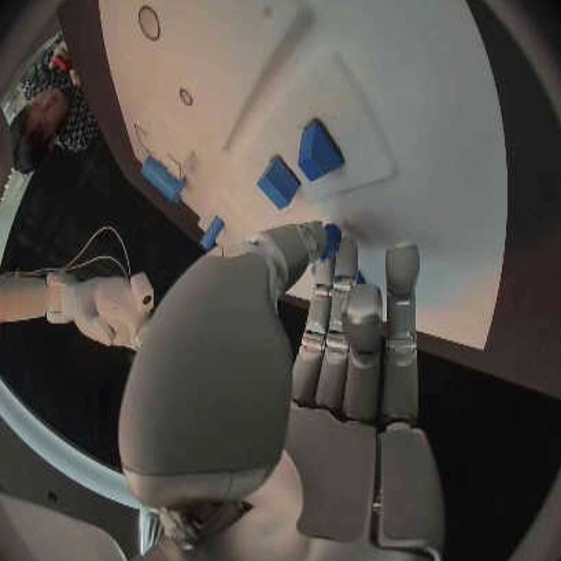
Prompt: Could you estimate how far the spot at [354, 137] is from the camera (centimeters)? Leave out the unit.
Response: 7.5

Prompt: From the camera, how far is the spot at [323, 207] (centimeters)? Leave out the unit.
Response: 13.0

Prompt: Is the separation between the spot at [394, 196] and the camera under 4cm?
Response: no

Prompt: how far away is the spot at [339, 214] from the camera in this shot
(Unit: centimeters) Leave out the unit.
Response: 12.5

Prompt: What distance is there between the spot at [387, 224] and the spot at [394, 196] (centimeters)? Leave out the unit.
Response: 1.9

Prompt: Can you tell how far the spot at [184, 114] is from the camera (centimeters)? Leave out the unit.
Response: 11.8

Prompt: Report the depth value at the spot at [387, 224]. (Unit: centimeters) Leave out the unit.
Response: 10.5

